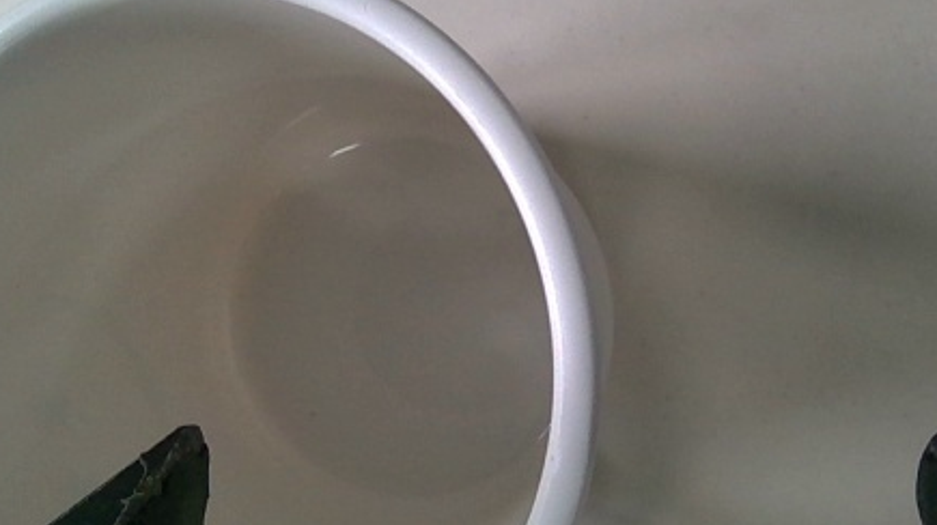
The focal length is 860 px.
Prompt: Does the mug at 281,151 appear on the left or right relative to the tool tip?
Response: left

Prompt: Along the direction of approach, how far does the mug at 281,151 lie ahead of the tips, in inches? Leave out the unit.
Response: 3.5

